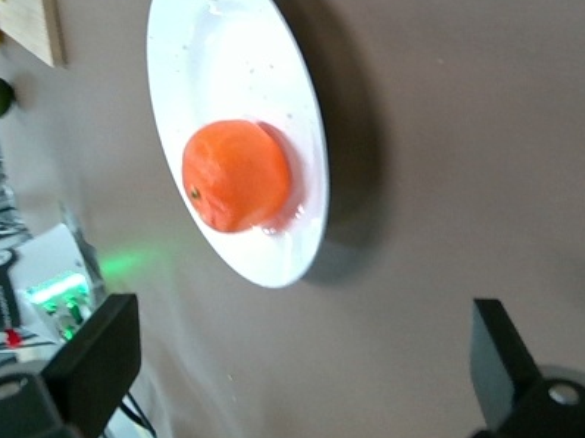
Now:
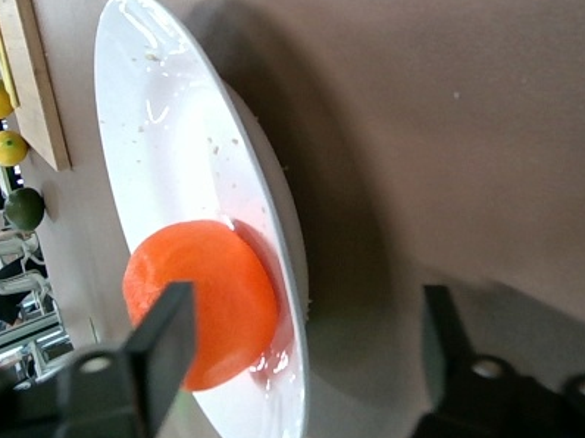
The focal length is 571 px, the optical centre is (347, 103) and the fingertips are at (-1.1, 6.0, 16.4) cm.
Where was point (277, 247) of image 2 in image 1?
[299, 142]
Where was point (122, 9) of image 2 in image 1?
out of view
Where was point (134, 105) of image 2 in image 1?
[182, 28]
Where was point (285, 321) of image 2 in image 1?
[296, 192]
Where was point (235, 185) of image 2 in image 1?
[266, 97]
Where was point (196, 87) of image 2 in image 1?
[243, 23]
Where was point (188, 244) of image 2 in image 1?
[235, 135]
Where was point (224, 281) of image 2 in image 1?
[258, 162]
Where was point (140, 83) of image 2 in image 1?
[192, 13]
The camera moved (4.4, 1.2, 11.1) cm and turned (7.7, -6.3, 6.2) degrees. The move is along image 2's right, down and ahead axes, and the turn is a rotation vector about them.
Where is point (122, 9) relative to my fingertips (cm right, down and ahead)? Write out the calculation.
In image 1: out of view, so can't triangulate
Estimated depth ~ 25.8 cm
Right of the camera = (x - centre x) * depth / focal length = (122 - 347) * 25.8 / 571 = -10.2 cm
Down from the camera = (y - centre y) * depth / focal length = (9 - 103) * 25.8 / 571 = -4.2 cm
Offset = (right, down, depth) - fingertips = (-10.2, -4.2, 25.8) - (-1.1, 6.0, 16.4) = (-9.1, -10.2, 9.4) cm
Between the fingers? no
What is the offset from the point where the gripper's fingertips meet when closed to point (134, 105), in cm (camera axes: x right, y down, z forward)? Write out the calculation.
In image 1: (182, 28)
Lens distortion: small
With the camera's turn undone = (182, 28) rotated by (-7.7, 6.3, -6.2) degrees = (246, 120)
Shift in x = 246 - 134 = 112 px
Pixels from centre = 246 - 347 = -101 px
Depth = (focal length * move right - pixels from centre * move ahead) / shift = (571 * 4.4 - (-101) * 11.1) / 112 = (2512.4 - (-1121.1)) / 112 = 3633.5 / 112 = 32.4 cm
Right of the camera = (x - centre x) * depth / focal length = (134 - 347) * 32.4 / 571 = -12.1 cm
Down from the camera = (y - centre y) * depth / focal length = (105 - 103) * 32.4 / 571 = 0.1 cm
Offset = (right, down, depth) - fingertips = (-12.1, 0.1, 32.4) - (-1.1, 6.0, 16.4) = (-11.0, -5.9, 16.0) cm
Between the fingers? no
